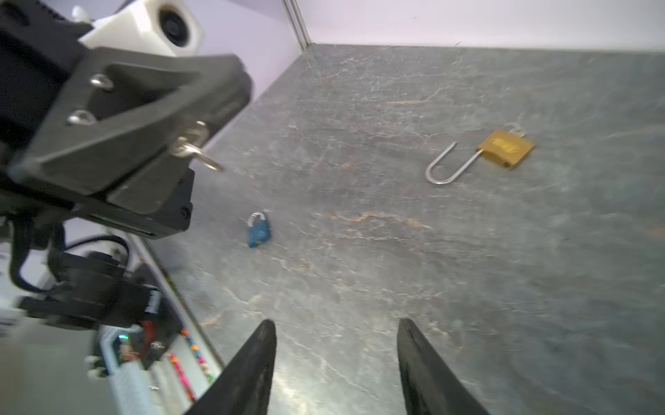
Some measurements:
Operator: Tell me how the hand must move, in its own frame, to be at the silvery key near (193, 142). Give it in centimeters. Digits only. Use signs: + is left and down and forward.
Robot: +6.1, -6.3, +4.0
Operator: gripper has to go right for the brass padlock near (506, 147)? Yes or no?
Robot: yes
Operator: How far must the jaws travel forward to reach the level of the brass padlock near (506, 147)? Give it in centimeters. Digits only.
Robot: 26.5
